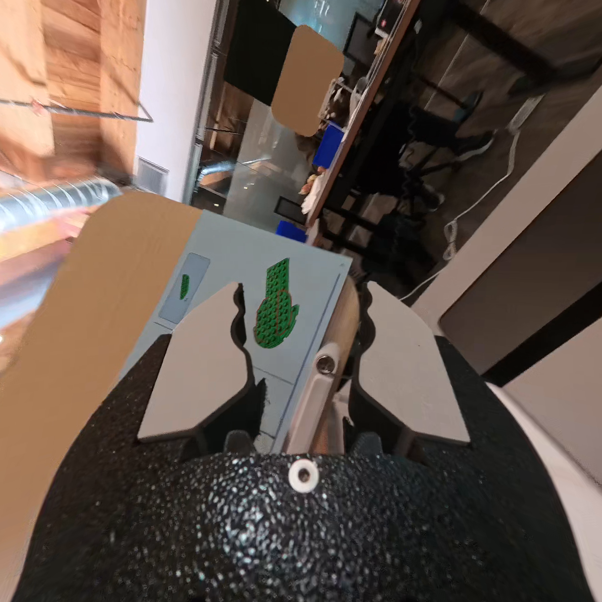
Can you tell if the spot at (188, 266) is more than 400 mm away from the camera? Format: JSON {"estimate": false}
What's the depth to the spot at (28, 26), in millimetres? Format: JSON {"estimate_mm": 1733}
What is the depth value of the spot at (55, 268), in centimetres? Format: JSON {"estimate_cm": 220.1}
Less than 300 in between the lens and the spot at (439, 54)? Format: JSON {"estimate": true}
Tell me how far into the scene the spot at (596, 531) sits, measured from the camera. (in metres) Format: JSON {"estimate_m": 0.138}
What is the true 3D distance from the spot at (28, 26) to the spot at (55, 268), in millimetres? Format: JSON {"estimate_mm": 1689}
